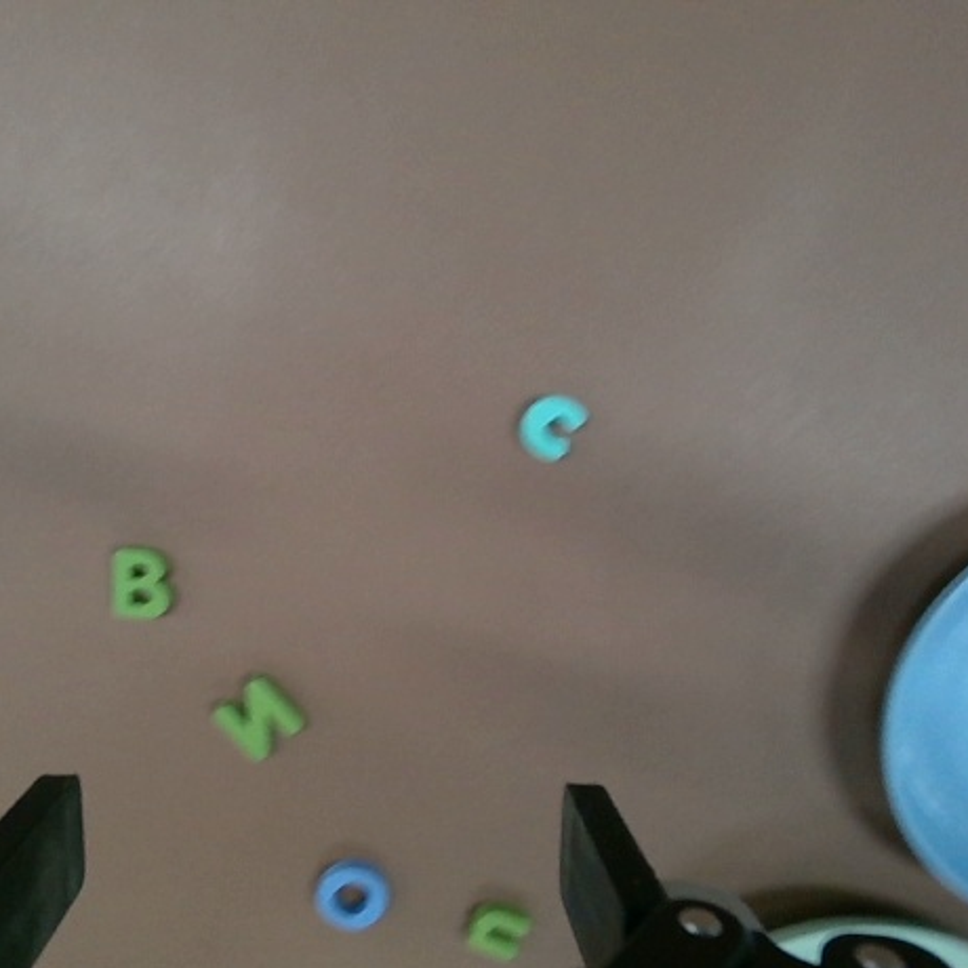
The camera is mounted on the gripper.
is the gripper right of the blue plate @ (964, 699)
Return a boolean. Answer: False
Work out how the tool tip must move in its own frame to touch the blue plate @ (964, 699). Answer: Right: 27.2cm; down: 3.7cm; forward: 19.3cm
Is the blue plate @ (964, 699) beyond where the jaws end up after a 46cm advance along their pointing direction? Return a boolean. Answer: False
